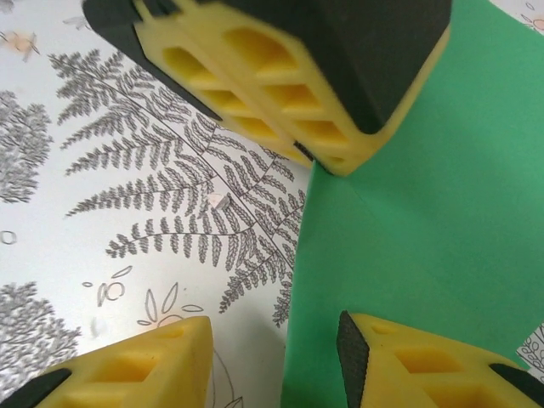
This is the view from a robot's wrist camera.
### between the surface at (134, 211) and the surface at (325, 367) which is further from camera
The surface at (134, 211).

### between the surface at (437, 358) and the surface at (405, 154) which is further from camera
The surface at (405, 154).

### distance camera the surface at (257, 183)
0.132 m.

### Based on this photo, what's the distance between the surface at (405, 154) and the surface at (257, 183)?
0.059 m.

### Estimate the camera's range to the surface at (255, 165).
0.135 m.

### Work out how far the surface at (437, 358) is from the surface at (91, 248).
0.113 m.

